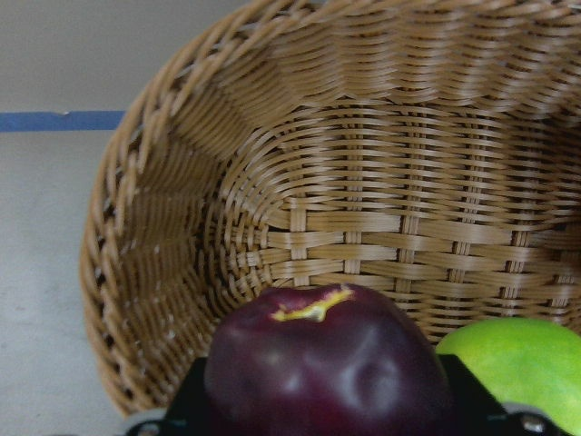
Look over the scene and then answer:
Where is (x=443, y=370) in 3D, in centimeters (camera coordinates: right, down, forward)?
(4.8, 4.8, 13.4)

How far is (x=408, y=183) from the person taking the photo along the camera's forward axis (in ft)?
0.754

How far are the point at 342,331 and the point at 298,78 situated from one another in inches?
4.79

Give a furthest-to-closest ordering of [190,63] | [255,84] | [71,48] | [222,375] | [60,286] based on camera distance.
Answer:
[60,286] > [71,48] > [255,84] > [190,63] > [222,375]

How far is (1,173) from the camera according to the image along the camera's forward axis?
0.218m

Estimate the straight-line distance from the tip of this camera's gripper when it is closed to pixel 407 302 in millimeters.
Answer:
100

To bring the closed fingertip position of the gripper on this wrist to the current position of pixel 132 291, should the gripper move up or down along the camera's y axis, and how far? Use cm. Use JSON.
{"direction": "up", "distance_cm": 2.7}

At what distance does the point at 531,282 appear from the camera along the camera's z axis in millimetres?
247

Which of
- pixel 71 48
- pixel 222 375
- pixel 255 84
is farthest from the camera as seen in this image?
pixel 71 48

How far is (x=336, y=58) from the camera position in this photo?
0.192 m

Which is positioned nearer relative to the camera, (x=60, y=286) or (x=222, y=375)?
(x=222, y=375)

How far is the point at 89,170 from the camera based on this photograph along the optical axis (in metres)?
0.222

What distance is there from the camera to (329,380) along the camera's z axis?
0.386ft

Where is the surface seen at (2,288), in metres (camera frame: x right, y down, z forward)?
(-0.159, 0.038, 0.230)

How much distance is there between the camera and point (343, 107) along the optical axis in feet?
0.746

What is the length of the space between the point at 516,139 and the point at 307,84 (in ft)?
0.419

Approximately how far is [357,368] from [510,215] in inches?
6.55

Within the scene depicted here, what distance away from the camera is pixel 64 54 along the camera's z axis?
210 mm

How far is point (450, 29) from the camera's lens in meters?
0.182

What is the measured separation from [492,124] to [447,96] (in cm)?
3.4

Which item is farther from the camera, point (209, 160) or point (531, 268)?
point (531, 268)

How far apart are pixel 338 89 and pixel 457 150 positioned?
0.076 m

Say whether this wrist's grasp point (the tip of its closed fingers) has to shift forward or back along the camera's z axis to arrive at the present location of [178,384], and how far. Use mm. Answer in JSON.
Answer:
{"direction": "forward", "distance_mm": 38}

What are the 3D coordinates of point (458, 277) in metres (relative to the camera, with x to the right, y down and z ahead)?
(0.097, 0.033, 0.244)

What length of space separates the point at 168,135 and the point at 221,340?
86mm

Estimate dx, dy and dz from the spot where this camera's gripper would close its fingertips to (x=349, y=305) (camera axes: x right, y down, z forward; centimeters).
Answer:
(0.6, -3.0, -2.4)
